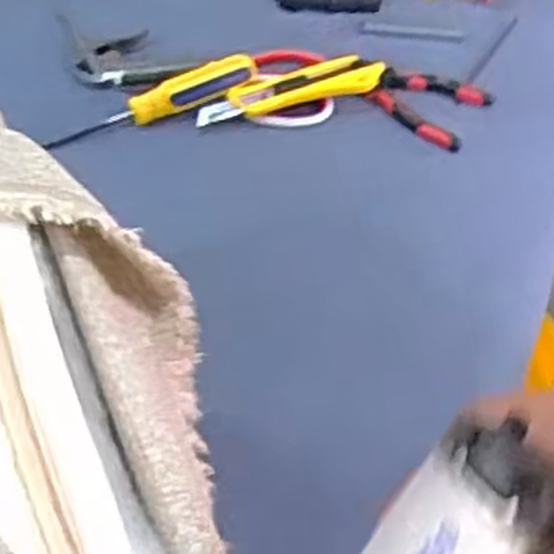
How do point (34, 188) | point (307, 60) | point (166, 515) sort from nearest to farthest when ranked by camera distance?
point (166, 515) → point (34, 188) → point (307, 60)

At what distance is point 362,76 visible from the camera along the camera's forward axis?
822 mm

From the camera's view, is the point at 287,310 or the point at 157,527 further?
the point at 287,310

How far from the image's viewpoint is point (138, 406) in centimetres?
39.9

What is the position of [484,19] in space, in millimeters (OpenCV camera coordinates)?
(216, -268, 920)

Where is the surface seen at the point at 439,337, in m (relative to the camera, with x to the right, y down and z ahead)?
(0.139, 0.051, 0.766)

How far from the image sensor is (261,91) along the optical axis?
0.82m

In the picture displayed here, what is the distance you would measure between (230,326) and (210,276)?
4.7cm

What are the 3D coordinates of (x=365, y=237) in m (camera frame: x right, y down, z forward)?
(0.078, -0.035, 0.790)

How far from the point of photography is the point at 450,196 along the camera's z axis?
0.81m

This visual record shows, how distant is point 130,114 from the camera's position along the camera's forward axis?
2.650 ft

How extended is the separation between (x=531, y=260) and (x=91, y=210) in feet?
1.52

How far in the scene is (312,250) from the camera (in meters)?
0.78

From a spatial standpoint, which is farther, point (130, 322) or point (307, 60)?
point (307, 60)

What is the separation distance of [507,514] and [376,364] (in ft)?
1.69

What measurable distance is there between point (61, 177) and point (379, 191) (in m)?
0.39

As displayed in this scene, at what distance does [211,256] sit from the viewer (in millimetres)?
772

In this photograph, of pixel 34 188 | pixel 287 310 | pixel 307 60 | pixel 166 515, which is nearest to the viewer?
pixel 166 515

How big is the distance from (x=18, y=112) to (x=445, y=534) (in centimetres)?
64.7

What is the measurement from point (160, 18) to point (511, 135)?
366mm

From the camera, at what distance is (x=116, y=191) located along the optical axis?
2.561 ft

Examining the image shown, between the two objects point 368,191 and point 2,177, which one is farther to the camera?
point 368,191

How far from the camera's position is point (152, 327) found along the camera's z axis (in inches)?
17.91
